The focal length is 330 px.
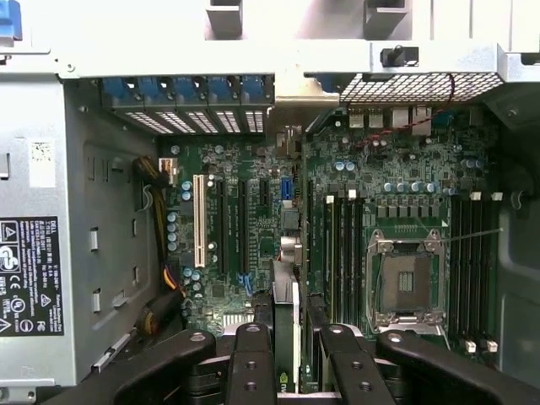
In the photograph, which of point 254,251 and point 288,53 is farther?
point 254,251

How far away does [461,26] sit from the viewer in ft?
1.09

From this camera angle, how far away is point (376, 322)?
1.050 ft

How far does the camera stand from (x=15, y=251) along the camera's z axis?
6.84 inches

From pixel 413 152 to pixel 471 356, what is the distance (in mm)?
211

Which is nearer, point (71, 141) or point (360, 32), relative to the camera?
point (71, 141)

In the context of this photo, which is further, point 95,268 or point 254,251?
point 254,251

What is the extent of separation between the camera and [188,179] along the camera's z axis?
12.46 inches

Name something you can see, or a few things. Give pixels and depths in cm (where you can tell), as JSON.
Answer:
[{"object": "gpu", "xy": [286, 274]}, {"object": "motherboard", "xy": [211, 159], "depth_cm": 31.6}]

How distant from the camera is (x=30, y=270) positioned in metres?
0.17

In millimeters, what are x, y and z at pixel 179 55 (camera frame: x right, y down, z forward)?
(-45, -76, 165)

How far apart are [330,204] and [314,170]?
38mm

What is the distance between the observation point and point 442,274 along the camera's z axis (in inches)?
12.64

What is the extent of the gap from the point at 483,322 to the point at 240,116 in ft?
0.99

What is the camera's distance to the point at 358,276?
0.32 meters

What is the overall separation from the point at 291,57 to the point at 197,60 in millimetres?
47

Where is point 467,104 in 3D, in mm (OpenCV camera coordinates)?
(172, -89, 286)

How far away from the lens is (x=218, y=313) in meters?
0.32
